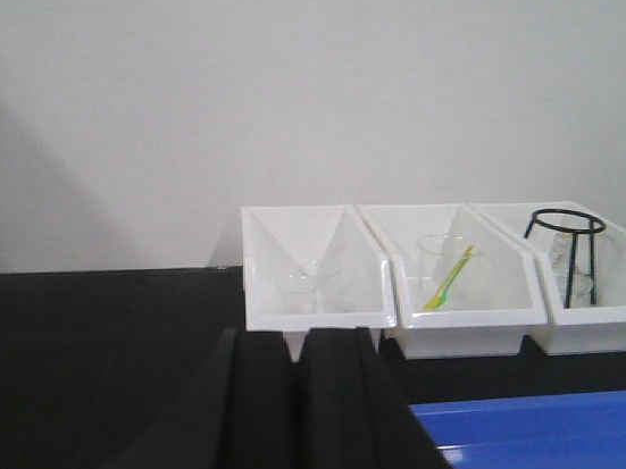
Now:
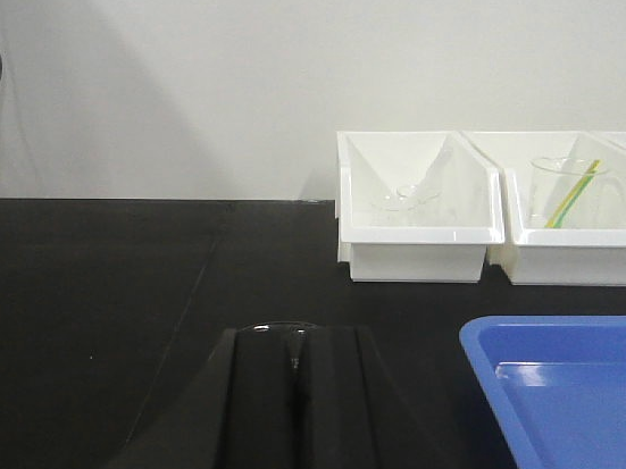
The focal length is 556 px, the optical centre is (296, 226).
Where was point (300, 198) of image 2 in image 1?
[209, 264]
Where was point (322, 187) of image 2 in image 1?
[230, 252]
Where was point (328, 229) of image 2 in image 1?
[238, 303]
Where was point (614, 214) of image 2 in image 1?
[489, 288]
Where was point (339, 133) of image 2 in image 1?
[243, 208]
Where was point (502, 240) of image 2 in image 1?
[394, 323]
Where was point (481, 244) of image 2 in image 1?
[376, 328]
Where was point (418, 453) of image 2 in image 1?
on the gripper
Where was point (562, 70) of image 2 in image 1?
[444, 148]
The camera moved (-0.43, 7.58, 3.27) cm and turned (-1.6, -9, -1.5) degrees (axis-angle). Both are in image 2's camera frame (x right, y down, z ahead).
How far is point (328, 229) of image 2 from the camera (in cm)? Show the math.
Match in image 1: (238, 303)
Lens distortion: small
With the camera's turn undone = (238, 303) rotated by (1.6, 9, 1.5) degrees = (324, 287)
Shift in y = 287 - 229 = 58 px
Pixels from centre = 287 - 226 = 61 px
Depth = (focal length * move down - pixels from centre * move ahead) / shift = (556 * 7.58 - 61 * 3.27) / 58 = (4214.48 - 199.47) / 58 = 4015.01 / 58 = 69.2 cm
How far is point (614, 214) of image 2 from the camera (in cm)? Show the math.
Match in image 1: (489, 288)
Lens distortion: small
With the camera's turn undone = (489, 288) rotated by (1.6, 9, 1.5) degrees = (591, 283)
Shift in y = 283 - 214 = 69 px
Pixels from centre = 283 - 226 = 57 px
Depth = (focal length * move down - pixels from centre * move ahead) / shift = (556 * 7.58 - 57 * 3.27) / 69 = (4214.48 - 186.39) / 69 = 4028.09 / 69 = 58.4 cm
